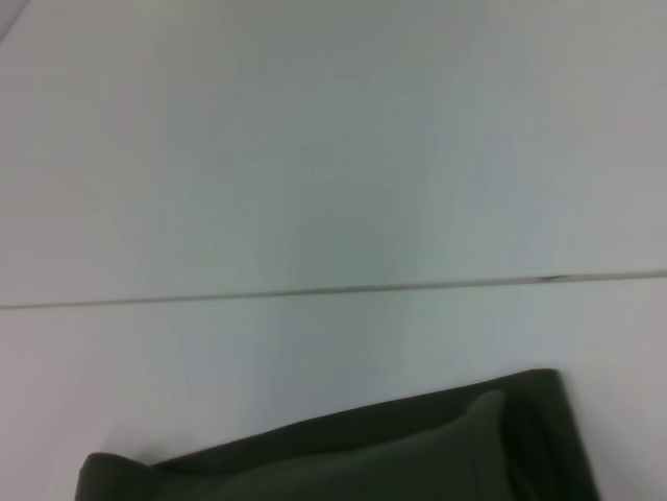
Q1. Taking 20 inches as the threshold, is the spot at pixel (458, 380) beyond it from the camera?
A) Yes
B) No
A1. B) No

Q2. Tell me how far it is between the spot at pixel (257, 418) and the spot at pixel (388, 150).
A) 8 inches
B) 16 inches
A2. A) 8 inches

Q3. Less than 20 inches between the lens and the spot at pixel (4, 49)?
A) No
B) Yes
A3. A) No

Q4. At what distance from the camera does the spot at pixel (101, 418) appear?
A) 4 inches
B) 16 inches
C) 7 inches
A4. B) 16 inches

Q5. Depth-wise, which is further back, the spot at pixel (184, 100) or the spot at pixel (437, 239)?
A) the spot at pixel (184, 100)
B) the spot at pixel (437, 239)
A5. A) the spot at pixel (184, 100)

